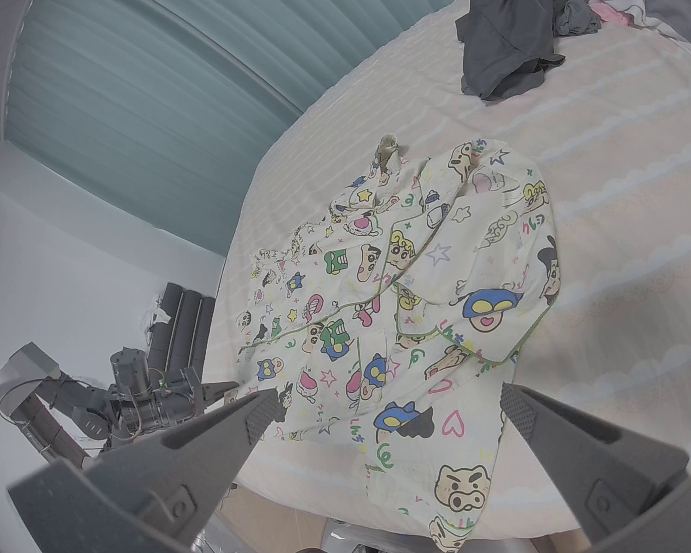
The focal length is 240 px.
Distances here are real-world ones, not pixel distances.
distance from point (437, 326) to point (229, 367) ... 0.546 m
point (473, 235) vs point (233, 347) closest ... Point (473, 235)
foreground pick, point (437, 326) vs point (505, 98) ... Point (437, 326)
